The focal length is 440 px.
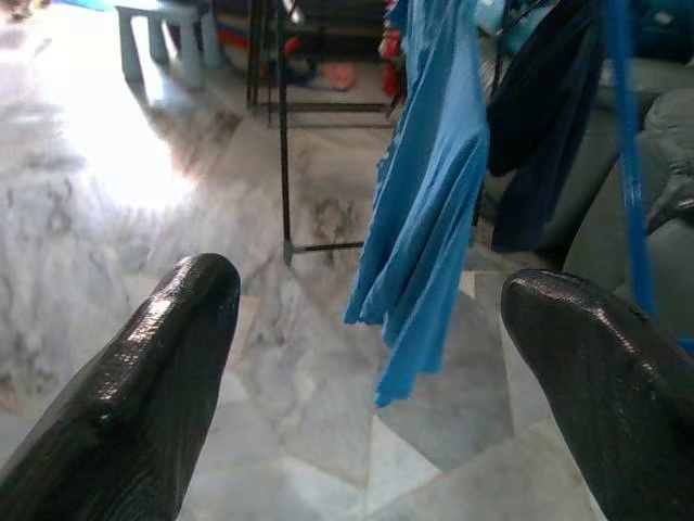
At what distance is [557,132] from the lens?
0.560 m

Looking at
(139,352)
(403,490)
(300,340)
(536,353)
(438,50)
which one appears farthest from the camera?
(300,340)

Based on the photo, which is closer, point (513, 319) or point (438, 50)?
point (513, 319)

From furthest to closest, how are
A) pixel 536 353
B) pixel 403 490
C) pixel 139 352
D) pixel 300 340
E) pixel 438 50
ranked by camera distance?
pixel 300 340
pixel 403 490
pixel 438 50
pixel 536 353
pixel 139 352

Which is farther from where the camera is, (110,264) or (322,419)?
(110,264)

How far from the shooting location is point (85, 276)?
1.053 m

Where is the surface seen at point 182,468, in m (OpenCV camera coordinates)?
(-0.028, 0.035, 0.073)

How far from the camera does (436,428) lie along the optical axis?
0.934 m

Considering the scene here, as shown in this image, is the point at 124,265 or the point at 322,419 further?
the point at 124,265

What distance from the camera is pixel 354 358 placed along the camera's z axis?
40.29 inches

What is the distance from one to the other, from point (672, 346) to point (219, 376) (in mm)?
81

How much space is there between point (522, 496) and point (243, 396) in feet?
1.933

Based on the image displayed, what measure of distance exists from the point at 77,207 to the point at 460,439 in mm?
1152

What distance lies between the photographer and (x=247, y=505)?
78.0 cm

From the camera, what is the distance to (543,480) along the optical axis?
891mm

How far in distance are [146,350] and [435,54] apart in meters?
0.579

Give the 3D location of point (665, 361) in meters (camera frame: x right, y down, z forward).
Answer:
(0.044, 0.014, 0.062)

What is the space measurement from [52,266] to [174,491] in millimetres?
1208

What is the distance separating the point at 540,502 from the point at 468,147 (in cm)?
74.4

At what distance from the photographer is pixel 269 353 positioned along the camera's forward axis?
99.6 cm

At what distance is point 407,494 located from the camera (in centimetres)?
83.5

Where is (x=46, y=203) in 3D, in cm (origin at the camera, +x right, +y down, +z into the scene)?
(-84.5, -15.5, 120.5)

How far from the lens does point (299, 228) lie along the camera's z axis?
1.289m
